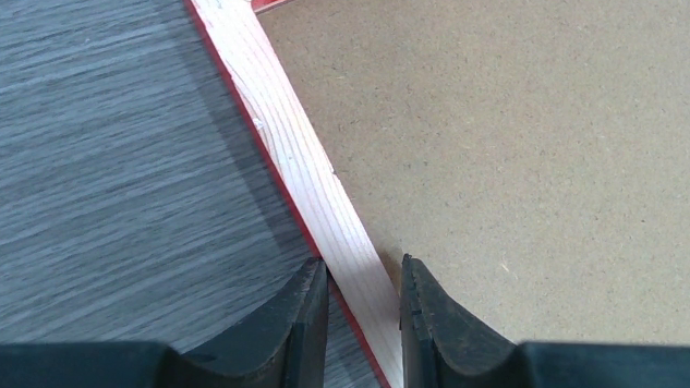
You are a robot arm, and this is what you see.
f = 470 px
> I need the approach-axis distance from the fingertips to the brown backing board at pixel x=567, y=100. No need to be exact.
The along-axis distance from the fingertips to the brown backing board at pixel x=567, y=100 works out to 0.06 m.
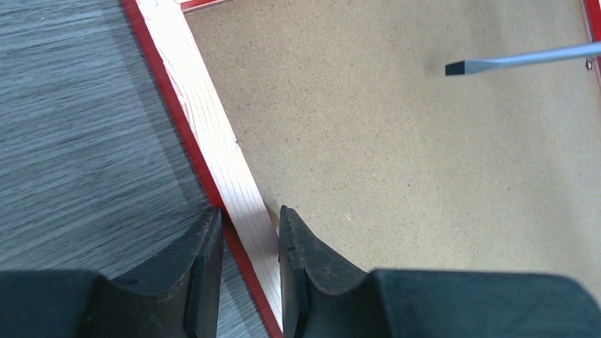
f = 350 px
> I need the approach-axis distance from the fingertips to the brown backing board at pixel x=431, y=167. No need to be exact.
The along-axis distance from the fingertips to the brown backing board at pixel x=431, y=167 works out to 0.04 m.
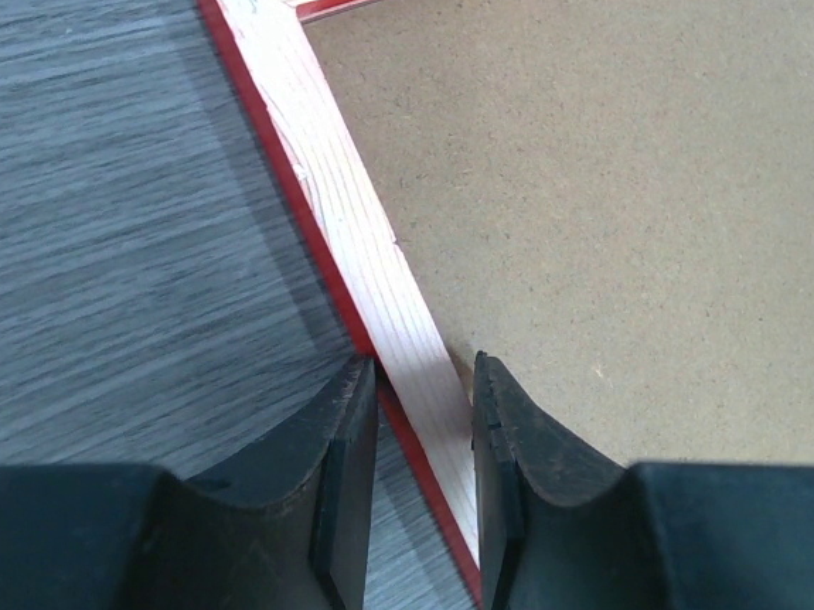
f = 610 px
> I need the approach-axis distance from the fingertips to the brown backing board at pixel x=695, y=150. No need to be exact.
The along-axis distance from the fingertips to the brown backing board at pixel x=695, y=150 works out to 0.07 m.
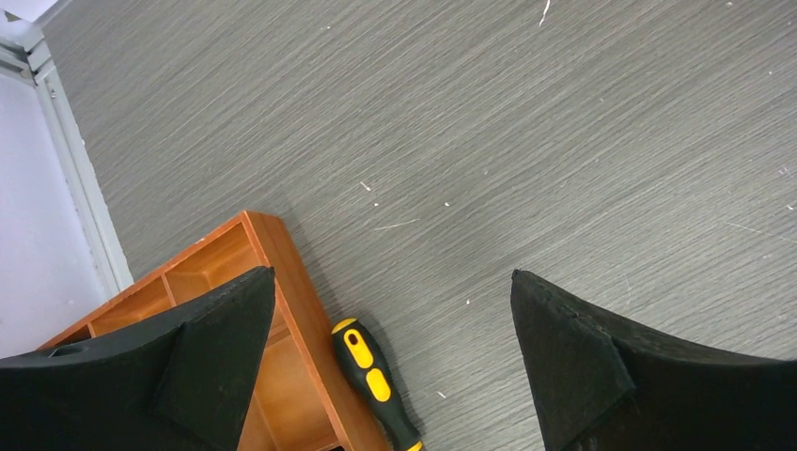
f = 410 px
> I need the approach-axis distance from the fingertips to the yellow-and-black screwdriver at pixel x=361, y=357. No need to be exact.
The along-axis distance from the fingertips to the yellow-and-black screwdriver at pixel x=361, y=357 works out to 0.03 m.
